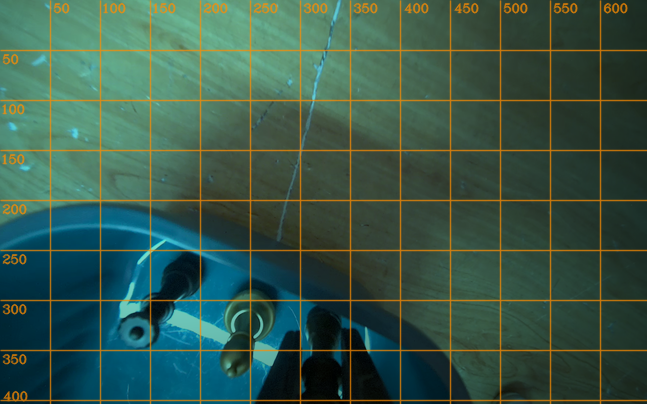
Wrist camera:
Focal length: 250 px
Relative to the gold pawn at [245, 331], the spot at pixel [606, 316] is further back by 48 millimeters.
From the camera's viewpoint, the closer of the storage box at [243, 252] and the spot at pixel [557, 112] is the storage box at [243, 252].
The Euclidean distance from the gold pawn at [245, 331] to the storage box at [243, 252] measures 62 millimeters.
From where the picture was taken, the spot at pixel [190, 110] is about 123 millimeters away.
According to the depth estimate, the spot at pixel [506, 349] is 154 millimeters from the camera.
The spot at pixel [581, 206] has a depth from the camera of 148 millimeters.
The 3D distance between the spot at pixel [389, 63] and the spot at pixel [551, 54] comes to 92 millimeters.
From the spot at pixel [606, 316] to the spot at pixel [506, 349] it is 69 millimeters.
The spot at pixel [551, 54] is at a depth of 137 millimeters.
